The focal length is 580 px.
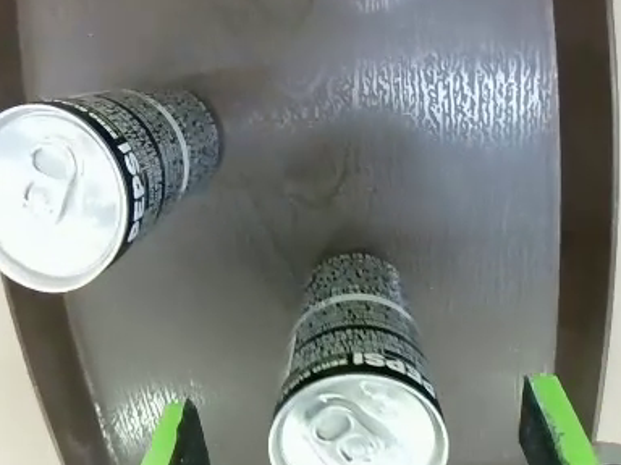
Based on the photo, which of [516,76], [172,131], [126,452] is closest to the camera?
[172,131]

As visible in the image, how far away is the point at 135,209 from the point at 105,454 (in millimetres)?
226

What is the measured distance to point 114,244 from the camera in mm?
149

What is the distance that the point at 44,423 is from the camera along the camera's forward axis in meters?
0.31

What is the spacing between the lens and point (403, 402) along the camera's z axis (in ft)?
0.51

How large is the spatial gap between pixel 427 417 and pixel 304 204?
0.13 metres

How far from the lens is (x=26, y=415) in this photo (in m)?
0.31

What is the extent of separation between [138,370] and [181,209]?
0.09m

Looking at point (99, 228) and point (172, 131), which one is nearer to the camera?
point (99, 228)

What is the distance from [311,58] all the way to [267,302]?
0.12 meters

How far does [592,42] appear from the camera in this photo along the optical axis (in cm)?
22.0

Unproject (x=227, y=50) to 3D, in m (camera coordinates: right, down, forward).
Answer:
(-0.037, -0.079, 0.245)

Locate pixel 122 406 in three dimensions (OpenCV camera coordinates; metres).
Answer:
(-0.105, 0.095, 0.303)

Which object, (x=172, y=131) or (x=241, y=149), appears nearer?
(x=172, y=131)

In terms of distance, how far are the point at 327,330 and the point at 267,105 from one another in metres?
0.11

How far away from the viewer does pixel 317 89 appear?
248mm

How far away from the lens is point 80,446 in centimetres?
29.9

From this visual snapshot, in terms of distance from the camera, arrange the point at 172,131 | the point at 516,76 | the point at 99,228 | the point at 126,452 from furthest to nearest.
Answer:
the point at 126,452
the point at 516,76
the point at 172,131
the point at 99,228

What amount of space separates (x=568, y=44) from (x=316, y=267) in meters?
0.15

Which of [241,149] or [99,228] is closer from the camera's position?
[99,228]

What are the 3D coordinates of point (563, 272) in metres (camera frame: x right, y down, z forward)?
(0.122, 0.019, 0.264)

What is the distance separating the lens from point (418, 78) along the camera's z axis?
24.4cm

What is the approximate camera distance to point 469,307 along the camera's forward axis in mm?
273
